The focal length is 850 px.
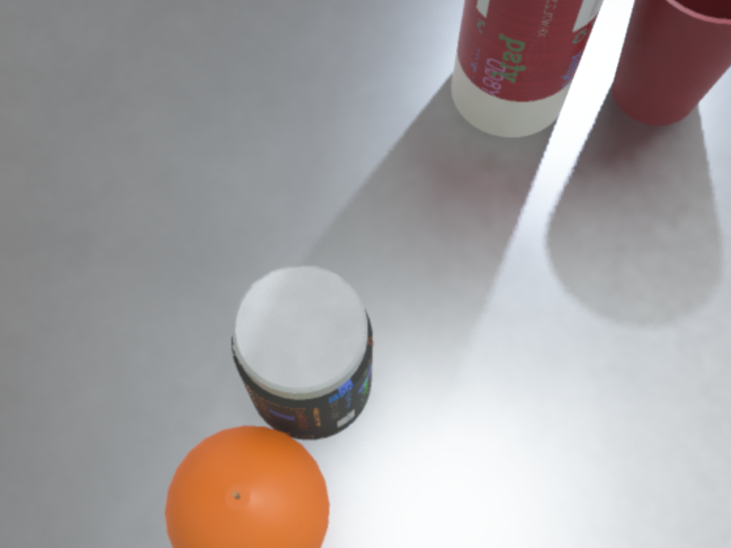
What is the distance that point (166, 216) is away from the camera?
534mm

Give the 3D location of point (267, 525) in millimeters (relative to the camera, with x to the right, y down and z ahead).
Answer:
(-45, 116, 390)

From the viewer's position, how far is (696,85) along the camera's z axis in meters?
0.512

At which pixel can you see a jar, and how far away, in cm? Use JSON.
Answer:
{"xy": [304, 351], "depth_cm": 39.8}

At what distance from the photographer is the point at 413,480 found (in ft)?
1.543

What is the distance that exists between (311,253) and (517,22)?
17.9 centimetres

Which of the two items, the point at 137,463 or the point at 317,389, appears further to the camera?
the point at 137,463

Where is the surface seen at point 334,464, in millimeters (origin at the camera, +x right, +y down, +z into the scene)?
(-18, 107, 473)

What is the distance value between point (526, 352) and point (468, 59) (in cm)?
17.8

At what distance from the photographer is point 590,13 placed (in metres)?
0.461

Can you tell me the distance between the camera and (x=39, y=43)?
0.587 meters

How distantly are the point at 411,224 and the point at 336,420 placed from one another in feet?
0.475

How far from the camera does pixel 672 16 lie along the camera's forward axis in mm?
463

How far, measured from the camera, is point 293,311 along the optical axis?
405 millimetres

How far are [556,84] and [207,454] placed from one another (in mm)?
295

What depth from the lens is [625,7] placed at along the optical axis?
0.598 meters
